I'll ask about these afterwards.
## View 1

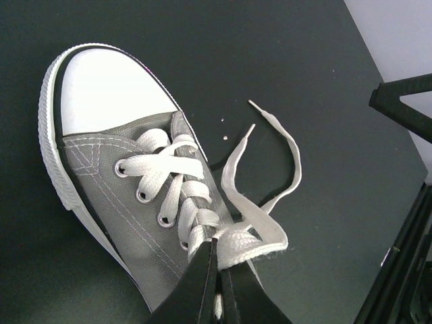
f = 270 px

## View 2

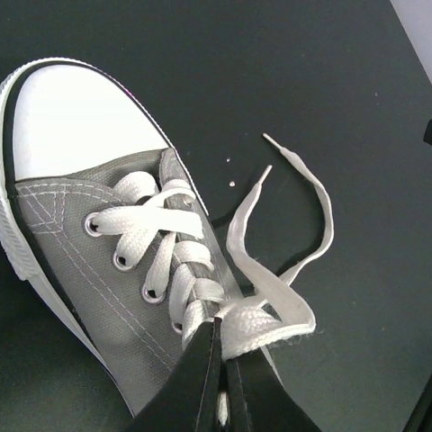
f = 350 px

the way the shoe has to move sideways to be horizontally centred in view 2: right.
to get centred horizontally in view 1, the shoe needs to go right.
